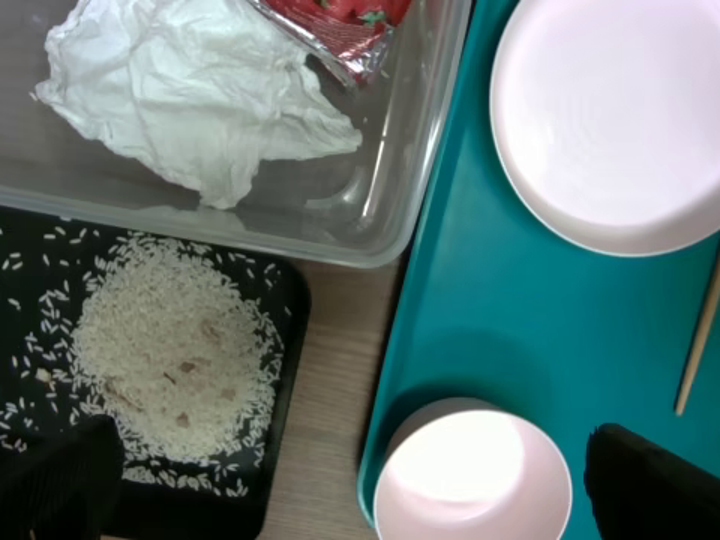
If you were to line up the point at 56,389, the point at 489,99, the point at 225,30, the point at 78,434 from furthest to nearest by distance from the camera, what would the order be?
1. the point at 56,389
2. the point at 489,99
3. the point at 225,30
4. the point at 78,434

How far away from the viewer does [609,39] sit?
29.7 centimetres

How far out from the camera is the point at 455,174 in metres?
0.305

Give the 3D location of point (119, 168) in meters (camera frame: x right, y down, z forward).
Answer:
(-0.143, -0.060, 0.288)

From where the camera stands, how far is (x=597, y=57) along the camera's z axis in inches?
11.72

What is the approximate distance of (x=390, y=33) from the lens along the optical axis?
27.0cm

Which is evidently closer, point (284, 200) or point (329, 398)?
point (284, 200)

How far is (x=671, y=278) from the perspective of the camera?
324mm

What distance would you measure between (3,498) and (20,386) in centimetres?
30.0

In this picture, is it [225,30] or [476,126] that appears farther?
[476,126]

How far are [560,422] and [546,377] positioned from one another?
0.035m

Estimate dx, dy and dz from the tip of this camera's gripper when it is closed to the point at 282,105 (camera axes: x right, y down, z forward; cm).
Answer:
(-4.0, -12.2, 16.5)

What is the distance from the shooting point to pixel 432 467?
32.3 centimetres

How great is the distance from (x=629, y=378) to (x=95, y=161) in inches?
14.69

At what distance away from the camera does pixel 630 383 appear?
335 millimetres

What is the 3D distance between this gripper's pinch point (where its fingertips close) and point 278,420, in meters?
0.242

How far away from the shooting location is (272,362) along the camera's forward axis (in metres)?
0.316

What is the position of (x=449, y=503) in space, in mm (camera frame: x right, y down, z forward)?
(61, 159, 331)

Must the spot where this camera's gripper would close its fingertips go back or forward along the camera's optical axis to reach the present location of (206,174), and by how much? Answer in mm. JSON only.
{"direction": "forward", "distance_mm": 178}

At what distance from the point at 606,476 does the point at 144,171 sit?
27.9 cm

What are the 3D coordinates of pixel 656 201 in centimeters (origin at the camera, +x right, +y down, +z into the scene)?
(19.1, -4.4, 31.4)

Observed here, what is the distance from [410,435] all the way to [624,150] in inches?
8.74

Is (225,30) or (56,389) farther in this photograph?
(56,389)

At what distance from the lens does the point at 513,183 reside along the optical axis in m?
0.287

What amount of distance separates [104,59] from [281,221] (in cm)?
12.7

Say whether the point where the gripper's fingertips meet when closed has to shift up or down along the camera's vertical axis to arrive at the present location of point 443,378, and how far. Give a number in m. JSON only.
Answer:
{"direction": "down", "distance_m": 0.039}

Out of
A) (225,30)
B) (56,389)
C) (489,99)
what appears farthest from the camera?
(56,389)
